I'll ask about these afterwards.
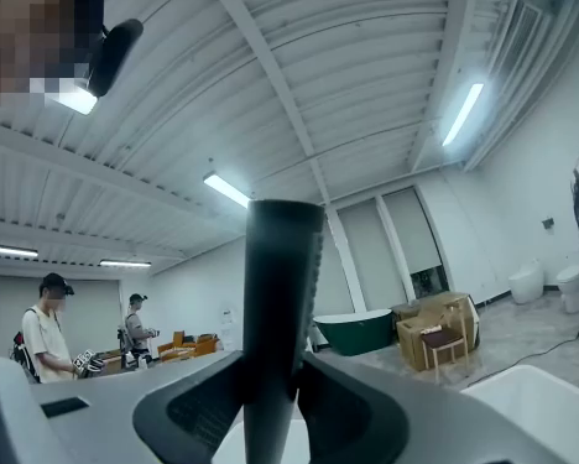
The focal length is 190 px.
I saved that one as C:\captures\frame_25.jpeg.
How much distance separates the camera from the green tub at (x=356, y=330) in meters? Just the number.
2.60
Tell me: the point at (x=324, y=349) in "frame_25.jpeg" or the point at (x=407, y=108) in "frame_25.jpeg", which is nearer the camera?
point at (x=407, y=108) in "frame_25.jpeg"
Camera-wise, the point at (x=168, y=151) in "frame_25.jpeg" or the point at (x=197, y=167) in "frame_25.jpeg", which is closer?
point at (x=168, y=151) in "frame_25.jpeg"
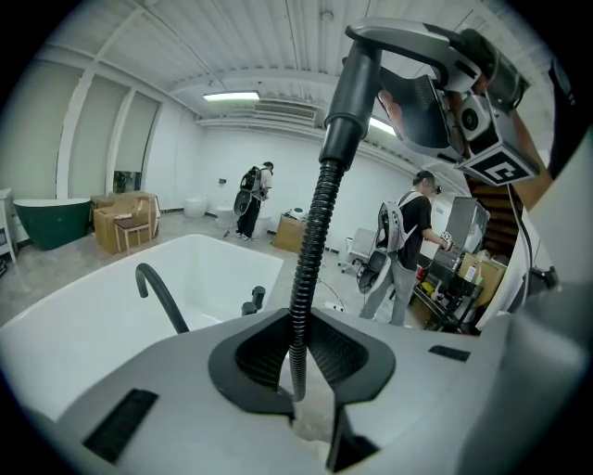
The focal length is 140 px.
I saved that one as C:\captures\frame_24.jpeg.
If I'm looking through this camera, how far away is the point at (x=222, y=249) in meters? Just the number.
1.00
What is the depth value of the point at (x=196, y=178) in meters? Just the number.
3.52
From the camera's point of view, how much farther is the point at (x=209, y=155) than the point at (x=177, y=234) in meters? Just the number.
1.15
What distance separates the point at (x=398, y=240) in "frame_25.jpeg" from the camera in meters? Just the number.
3.38
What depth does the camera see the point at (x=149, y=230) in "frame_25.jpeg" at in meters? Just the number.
3.23
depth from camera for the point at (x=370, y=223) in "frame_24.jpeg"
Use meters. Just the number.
3.57
